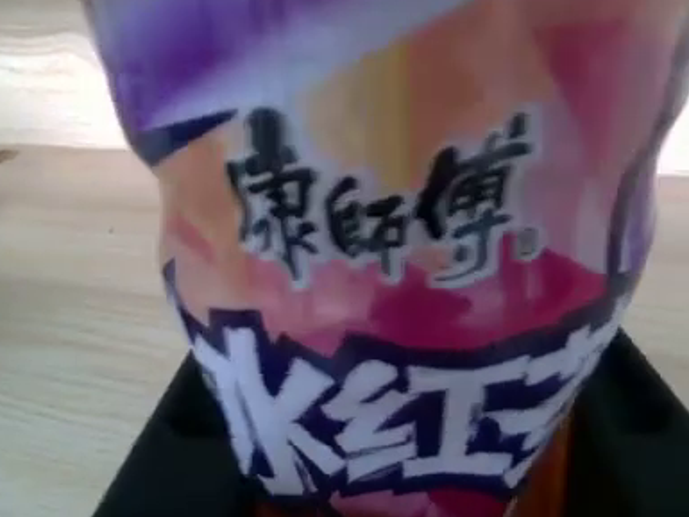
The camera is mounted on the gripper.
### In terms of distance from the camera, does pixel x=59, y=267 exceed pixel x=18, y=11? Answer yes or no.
No

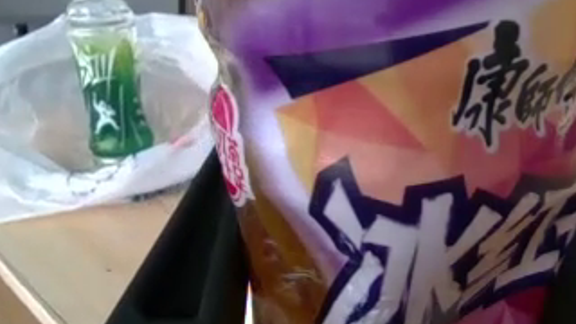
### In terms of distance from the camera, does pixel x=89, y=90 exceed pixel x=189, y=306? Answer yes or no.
Yes

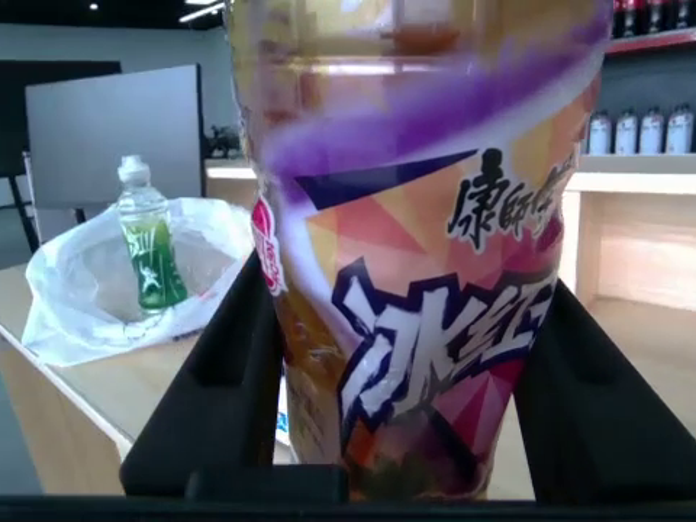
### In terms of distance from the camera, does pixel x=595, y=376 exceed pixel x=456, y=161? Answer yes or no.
Yes

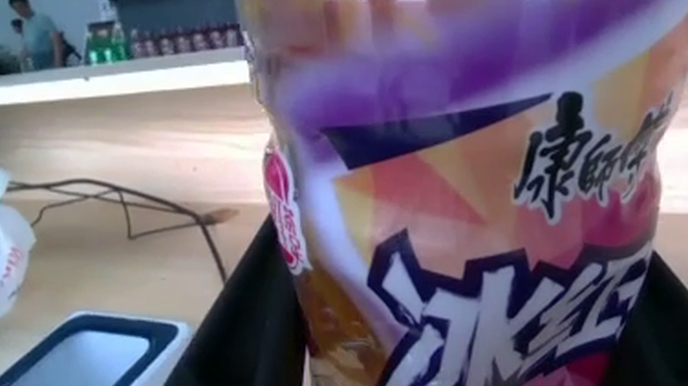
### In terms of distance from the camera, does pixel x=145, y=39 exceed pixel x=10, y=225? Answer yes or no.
Yes

